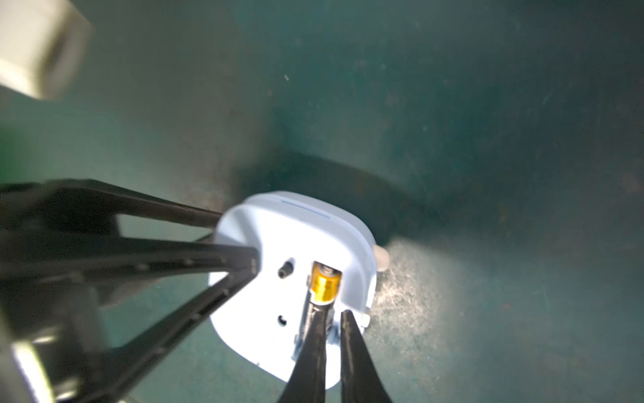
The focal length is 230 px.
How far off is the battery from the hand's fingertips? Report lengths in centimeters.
Around 1.9 cm.
